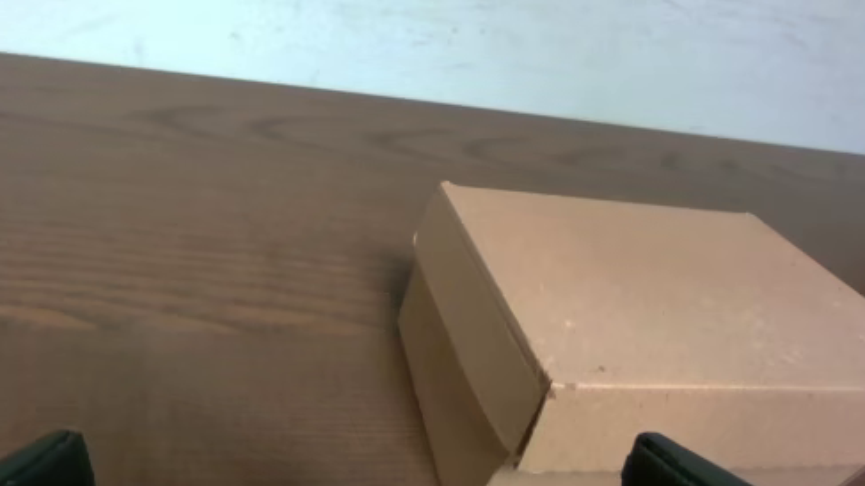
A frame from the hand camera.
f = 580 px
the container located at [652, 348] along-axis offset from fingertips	102 mm
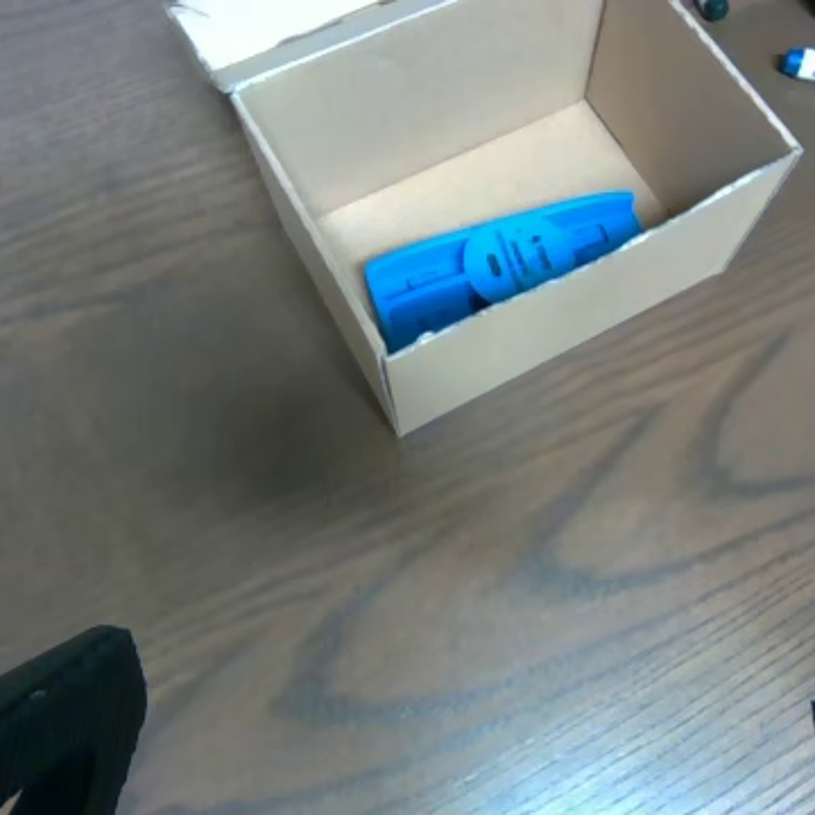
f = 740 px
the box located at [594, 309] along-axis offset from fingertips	248 mm
